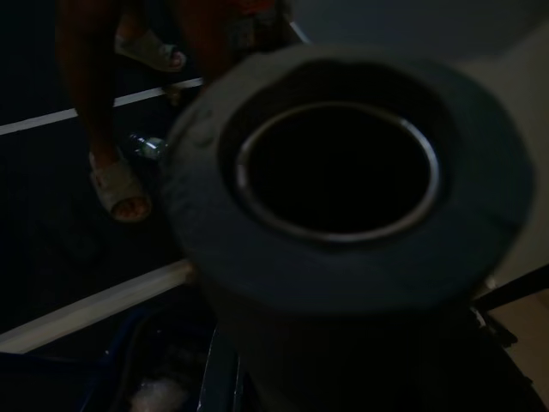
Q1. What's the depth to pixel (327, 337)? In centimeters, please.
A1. It's about 6.6 cm away.

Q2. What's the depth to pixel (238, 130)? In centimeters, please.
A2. It's about 8.1 cm away.

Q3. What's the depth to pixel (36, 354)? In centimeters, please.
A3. It's about 66.6 cm away.

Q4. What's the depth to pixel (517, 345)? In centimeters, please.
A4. It's about 66.1 cm away.

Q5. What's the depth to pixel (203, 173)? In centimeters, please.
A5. It's about 7.3 cm away.

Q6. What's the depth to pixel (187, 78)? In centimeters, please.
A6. It's about 104.6 cm away.

